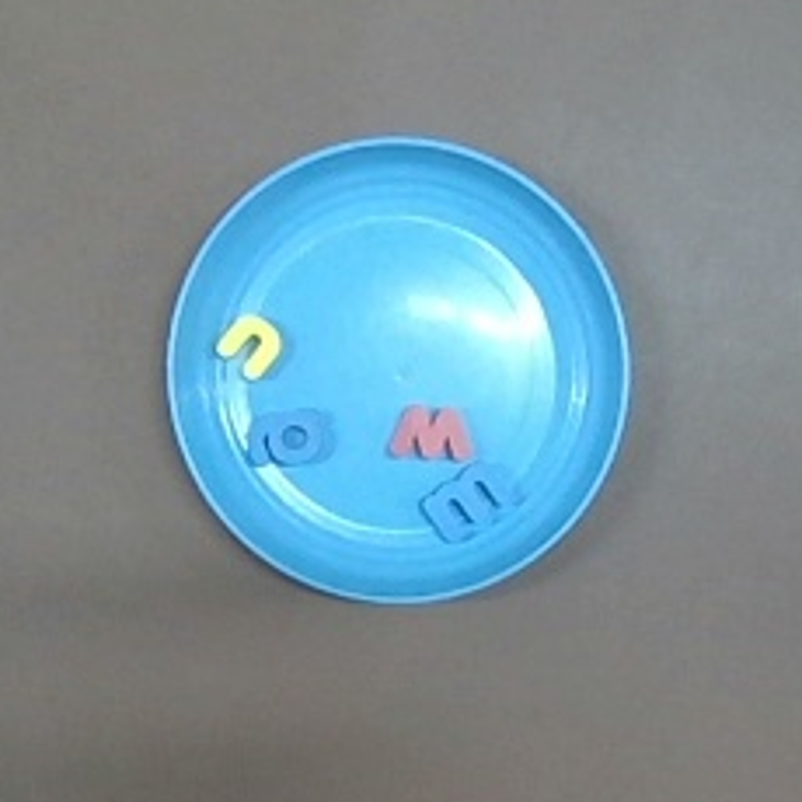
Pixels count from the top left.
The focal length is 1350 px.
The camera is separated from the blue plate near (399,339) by 59.6 cm.
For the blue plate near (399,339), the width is 19.8 cm.
